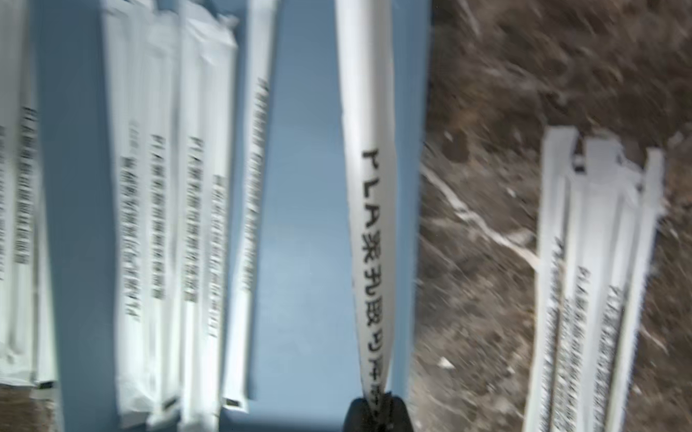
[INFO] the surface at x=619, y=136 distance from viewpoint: 7 inches
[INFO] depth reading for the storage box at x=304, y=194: 8 inches
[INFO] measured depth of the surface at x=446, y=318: 8 inches
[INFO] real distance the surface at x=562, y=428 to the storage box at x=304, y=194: 8 inches
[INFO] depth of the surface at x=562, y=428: 8 inches
